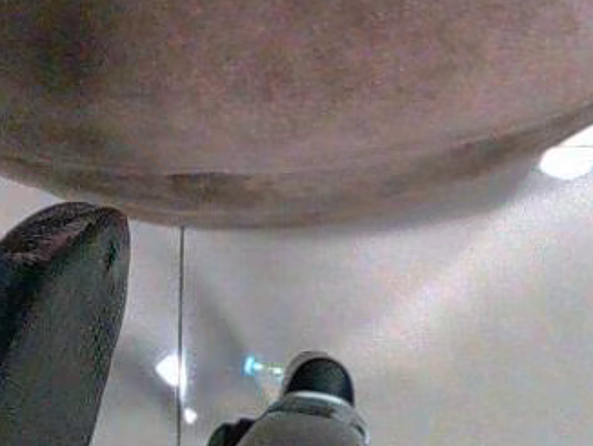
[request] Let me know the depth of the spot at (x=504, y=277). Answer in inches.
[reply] 28.8 in.
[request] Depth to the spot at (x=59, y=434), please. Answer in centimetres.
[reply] 8.1 cm.
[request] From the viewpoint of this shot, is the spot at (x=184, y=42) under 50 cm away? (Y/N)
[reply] Y.
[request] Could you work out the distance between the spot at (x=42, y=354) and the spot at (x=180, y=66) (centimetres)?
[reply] 32.7 cm.
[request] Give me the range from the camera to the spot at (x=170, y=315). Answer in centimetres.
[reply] 73.5 cm.
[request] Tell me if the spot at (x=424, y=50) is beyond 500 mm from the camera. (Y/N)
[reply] N.
